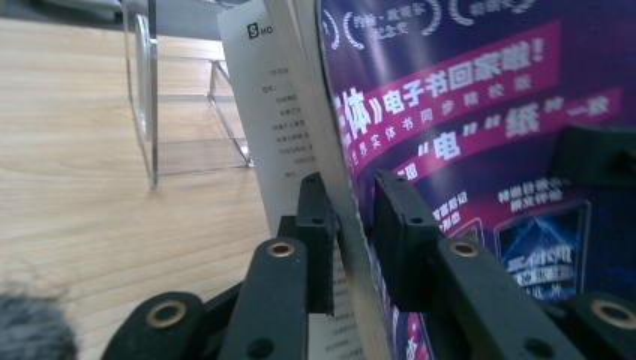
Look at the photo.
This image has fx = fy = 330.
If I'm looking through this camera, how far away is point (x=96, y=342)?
Approximately 16.4 cm.
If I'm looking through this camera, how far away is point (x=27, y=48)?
Approximately 31.7 cm.
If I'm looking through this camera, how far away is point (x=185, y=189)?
Approximately 25.2 cm.
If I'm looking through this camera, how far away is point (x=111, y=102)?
Approximately 29.9 cm.
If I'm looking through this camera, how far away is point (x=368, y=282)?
Approximately 8.8 cm.
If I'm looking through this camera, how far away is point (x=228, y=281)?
Approximately 21.0 cm.
